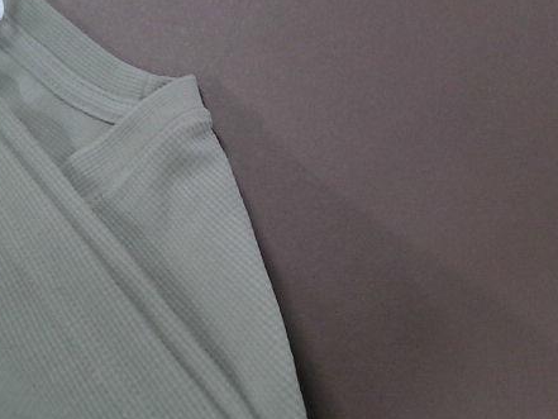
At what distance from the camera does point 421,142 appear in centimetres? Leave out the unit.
22.8

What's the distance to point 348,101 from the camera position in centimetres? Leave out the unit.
23.2

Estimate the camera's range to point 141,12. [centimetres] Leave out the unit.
24.2

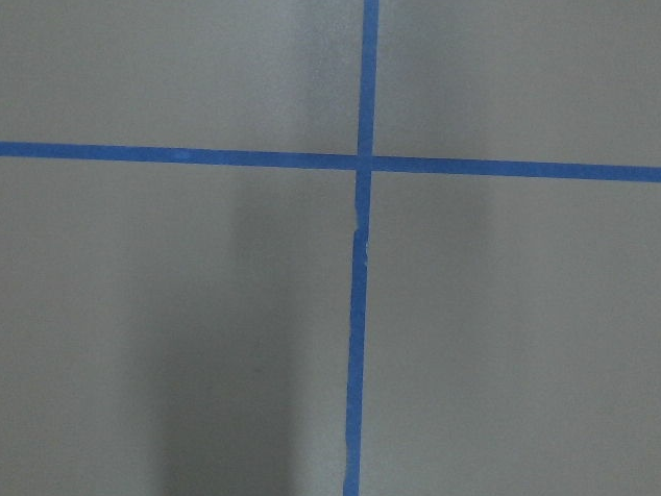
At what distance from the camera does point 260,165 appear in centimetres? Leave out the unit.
31.9

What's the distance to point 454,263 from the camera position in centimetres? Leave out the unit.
31.4

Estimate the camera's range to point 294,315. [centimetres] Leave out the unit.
31.3

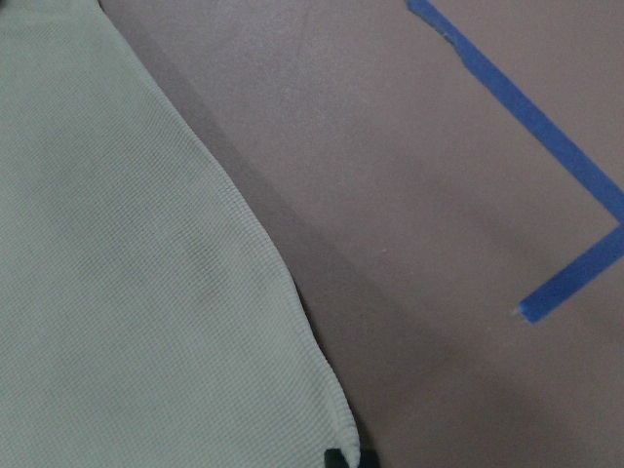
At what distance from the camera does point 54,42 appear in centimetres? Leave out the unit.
25.5

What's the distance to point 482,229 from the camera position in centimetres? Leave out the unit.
19.3

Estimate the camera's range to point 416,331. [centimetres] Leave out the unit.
19.0

